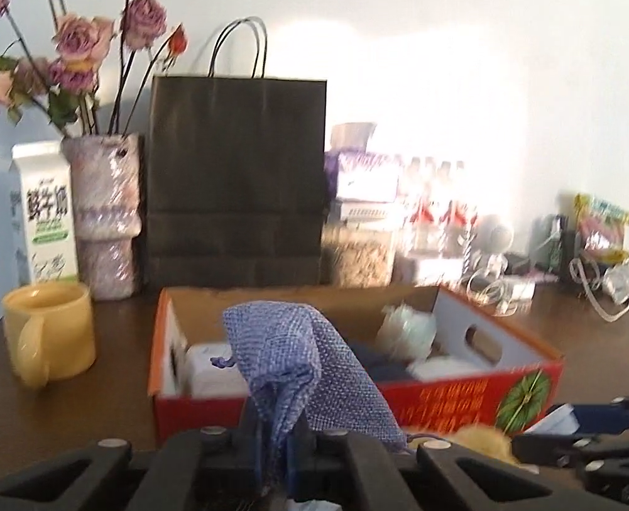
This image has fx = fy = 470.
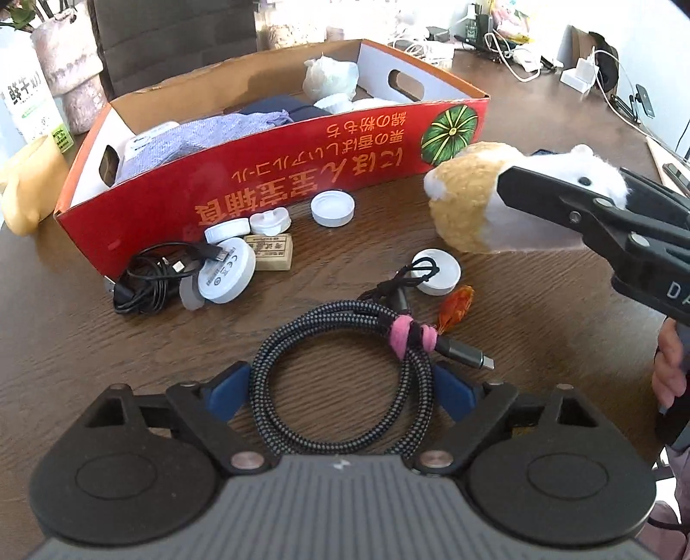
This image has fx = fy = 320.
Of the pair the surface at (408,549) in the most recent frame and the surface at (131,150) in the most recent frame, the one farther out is the surface at (131,150) in the most recent frame.
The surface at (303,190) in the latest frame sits 8.5 in from the camera.
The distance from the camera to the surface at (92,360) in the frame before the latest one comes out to 17.4 in.
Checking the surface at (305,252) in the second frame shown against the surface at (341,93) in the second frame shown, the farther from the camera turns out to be the surface at (341,93) in the second frame shown.
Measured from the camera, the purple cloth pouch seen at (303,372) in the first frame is 5.0 in away.
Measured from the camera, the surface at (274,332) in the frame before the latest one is 5.5 in away.
